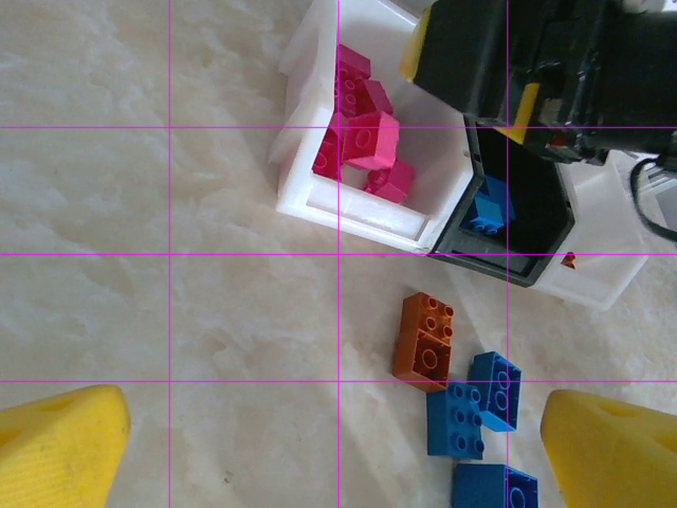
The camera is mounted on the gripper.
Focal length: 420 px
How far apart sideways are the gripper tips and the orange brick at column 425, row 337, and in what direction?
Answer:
Right 6.2 centimetres.
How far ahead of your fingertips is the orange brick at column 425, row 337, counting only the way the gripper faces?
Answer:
Roughly 16.1 centimetres.
